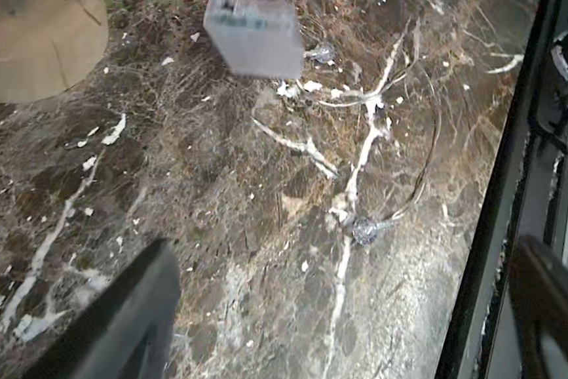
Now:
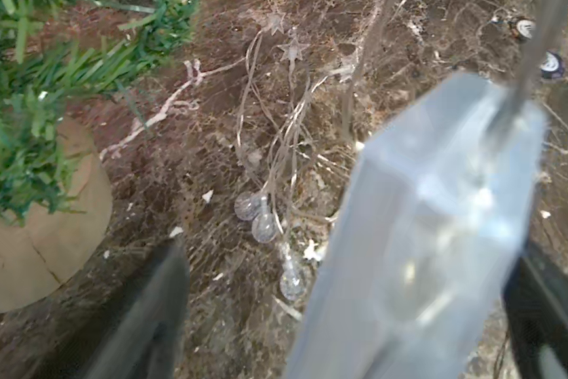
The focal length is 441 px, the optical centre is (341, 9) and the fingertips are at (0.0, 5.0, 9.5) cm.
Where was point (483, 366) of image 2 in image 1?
[407, 179]
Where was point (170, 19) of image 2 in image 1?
out of view
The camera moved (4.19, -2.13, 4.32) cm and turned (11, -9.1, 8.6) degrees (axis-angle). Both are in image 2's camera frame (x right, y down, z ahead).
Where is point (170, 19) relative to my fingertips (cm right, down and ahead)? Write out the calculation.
Same point in image 1: out of view, so can't triangulate
Depth by eye ≈ 16.0 cm
Right of the camera = (x - centre x) * depth / focal length = (170 - 341) * 16.0 / 441 = -6.2 cm
Down from the camera = (y - centre y) * depth / focal length = (19 - 9) * 16.0 / 441 = 0.4 cm
Offset = (right, down, depth) - fingertips = (-6.2, 0.4, 16.0) - (0.0, 5.0, 9.5) = (-6.2, -4.6, 6.5) cm
Would the fingertips close on that exact spot? no
